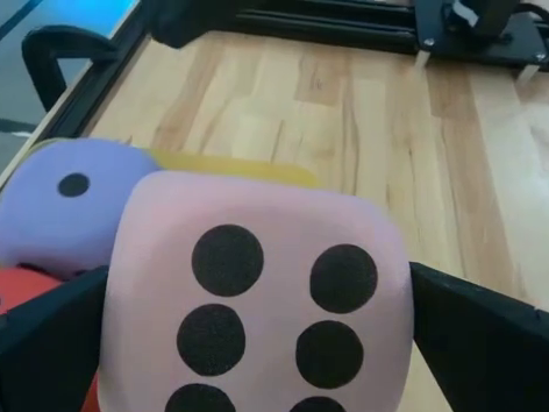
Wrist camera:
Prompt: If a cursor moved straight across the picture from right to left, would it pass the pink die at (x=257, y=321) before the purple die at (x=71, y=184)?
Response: yes

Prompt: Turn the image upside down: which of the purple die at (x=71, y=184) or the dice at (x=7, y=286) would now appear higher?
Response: the dice

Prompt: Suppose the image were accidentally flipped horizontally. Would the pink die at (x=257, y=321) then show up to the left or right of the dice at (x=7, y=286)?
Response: left

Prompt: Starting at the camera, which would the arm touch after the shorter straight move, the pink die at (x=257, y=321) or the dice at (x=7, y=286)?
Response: the pink die

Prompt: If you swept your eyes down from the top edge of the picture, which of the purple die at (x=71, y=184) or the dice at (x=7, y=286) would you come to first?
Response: the purple die

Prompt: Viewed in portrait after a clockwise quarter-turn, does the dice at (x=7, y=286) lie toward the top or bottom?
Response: top

